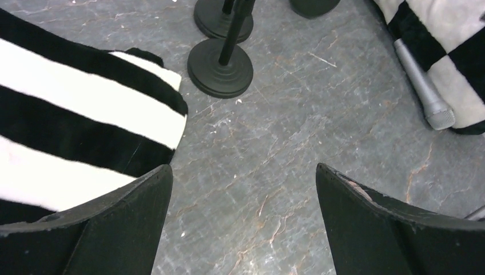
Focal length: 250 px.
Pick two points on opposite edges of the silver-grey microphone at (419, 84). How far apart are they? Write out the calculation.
Physical span ≈ 22.6 cm
Opposite edges: (394, 46), (448, 127)
Span in the image = √((448 - 394)² + (127 - 46)²) = 97 px
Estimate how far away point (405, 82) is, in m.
0.570
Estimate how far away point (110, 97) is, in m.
0.311
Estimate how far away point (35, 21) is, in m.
0.354
